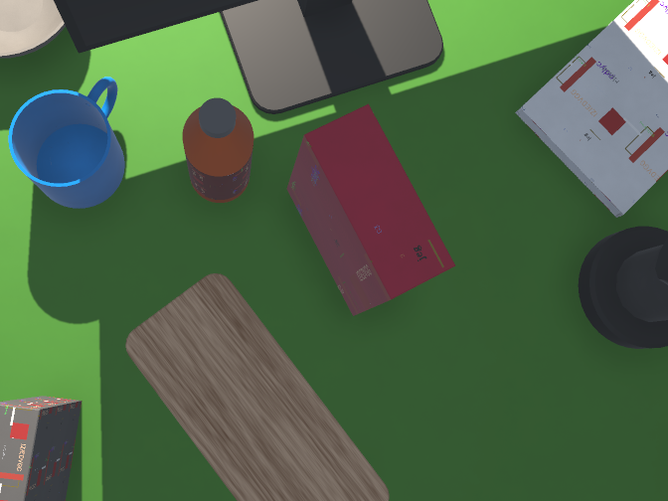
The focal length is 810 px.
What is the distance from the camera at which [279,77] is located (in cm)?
85.2

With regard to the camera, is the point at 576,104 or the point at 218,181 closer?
the point at 218,181

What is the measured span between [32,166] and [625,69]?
0.64 m

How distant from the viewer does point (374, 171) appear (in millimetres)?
653

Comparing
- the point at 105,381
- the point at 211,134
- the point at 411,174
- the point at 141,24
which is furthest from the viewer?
the point at 411,174

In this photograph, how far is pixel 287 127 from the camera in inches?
33.66

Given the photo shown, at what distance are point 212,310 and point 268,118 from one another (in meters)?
0.23

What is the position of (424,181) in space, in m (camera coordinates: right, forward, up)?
(0.097, 0.866, 0.074)

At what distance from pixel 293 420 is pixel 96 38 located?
38.5 centimetres

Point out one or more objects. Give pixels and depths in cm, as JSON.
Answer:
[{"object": "bottle", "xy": [218, 150], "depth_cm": 67.8}, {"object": "mug", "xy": [69, 145], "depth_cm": 81.8}, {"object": "box", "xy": [364, 212], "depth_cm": 64.7}]

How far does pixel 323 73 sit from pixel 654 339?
43.9 cm

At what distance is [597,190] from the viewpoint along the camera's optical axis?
0.88 meters

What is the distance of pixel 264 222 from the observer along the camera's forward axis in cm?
83.7

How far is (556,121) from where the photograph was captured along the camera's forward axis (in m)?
0.88

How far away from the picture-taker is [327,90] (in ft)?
2.81

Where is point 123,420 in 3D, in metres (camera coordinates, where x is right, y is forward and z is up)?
(-0.208, 0.790, -0.168)

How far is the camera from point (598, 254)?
0.84m

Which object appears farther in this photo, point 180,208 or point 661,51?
point 661,51
